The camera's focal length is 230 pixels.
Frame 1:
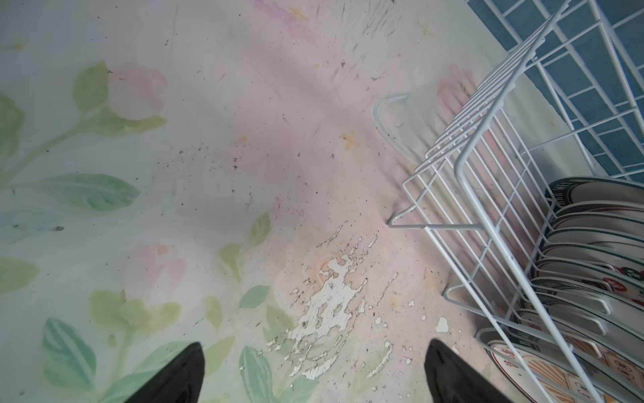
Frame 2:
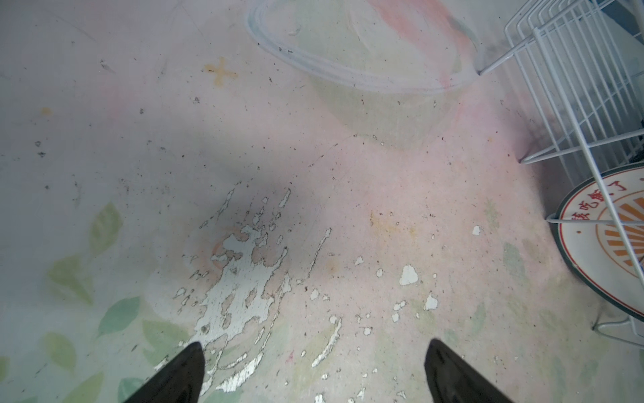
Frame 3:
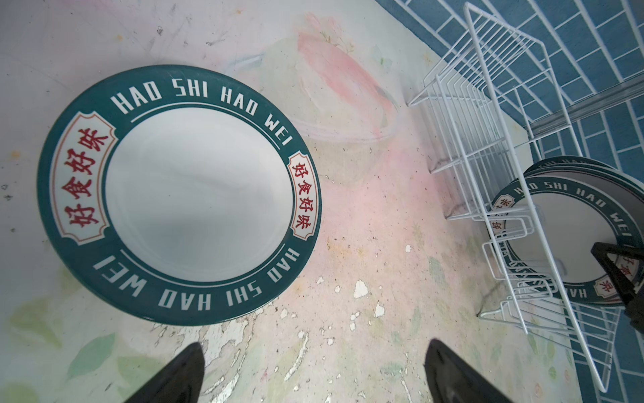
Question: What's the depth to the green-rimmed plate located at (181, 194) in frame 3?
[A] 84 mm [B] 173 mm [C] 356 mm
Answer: [B] 173 mm

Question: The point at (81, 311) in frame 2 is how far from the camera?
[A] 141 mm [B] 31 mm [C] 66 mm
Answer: [A] 141 mm

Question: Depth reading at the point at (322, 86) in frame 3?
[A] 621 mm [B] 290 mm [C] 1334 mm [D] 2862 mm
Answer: [B] 290 mm

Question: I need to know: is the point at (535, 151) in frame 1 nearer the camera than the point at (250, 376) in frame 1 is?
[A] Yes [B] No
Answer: [B] No

